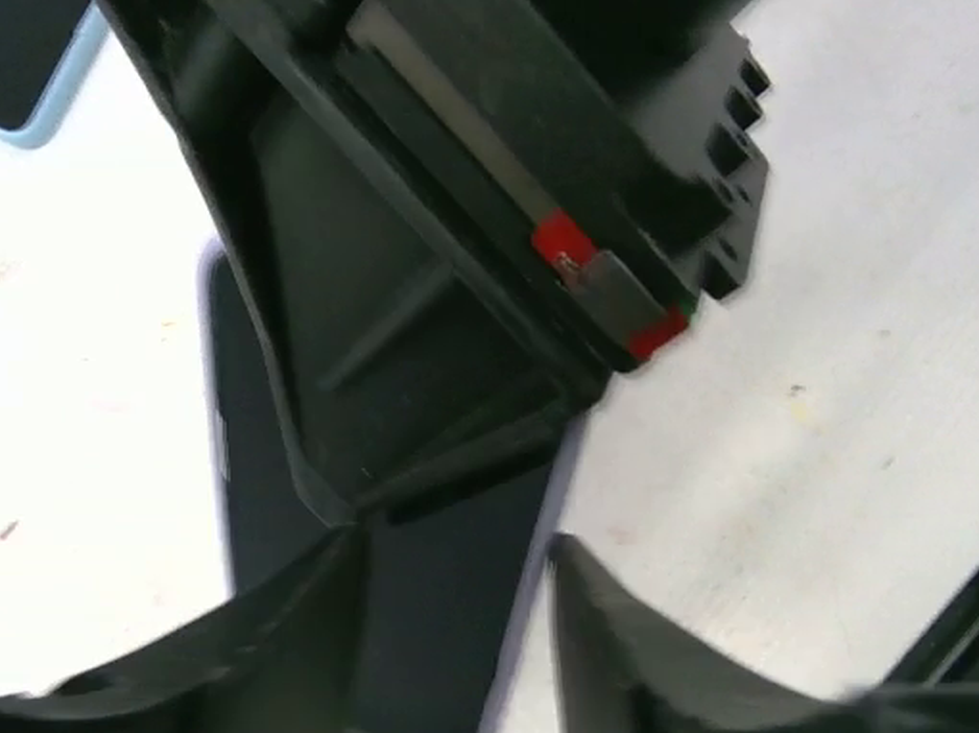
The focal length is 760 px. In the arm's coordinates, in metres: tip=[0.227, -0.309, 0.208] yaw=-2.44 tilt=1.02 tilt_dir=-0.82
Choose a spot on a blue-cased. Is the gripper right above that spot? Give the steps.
Blue-cased: at (75, 60)
Where the gripper would land: (454, 548)
Error right in the picture ≈ -0.215 m
Error up in the picture ≈ 0.242 m
Picture right, in the arm's axes = (cos(yaw), sin(yaw)) = (cos(-2.44), sin(-2.44)) = (-0.764, -0.645)
Picture up, in the arm's axes = (-sin(yaw), cos(yaw)) = (0.645, -0.764)
Move = error right * picture right + error up * picture up = -0.215 * (-0.764, -0.645) + 0.242 * (0.645, -0.764) = (0.320, -0.046) m
New position = tip + move = (0.227, -0.309) + (0.320, -0.046) = (0.547, -0.355) m
Distance to move = sqrt(0.320^2 + (-0.046)^2) = 0.323 m
Lined up (within 0.02 m)? 0.323 >= 0.02, so no
